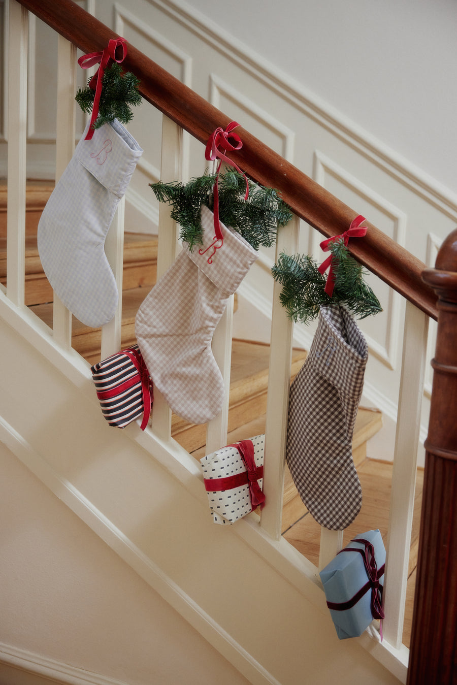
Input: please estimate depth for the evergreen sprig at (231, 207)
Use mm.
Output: Approximately 1786 mm.
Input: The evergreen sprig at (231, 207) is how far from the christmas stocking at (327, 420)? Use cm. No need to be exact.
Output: Approximately 46 cm.
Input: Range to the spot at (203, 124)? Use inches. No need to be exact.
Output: Approximately 70 in.
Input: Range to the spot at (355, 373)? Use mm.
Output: Approximately 1677 mm.
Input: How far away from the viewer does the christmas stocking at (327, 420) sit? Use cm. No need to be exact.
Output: Approximately 178 cm.
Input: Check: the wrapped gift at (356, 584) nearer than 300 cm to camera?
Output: Yes.
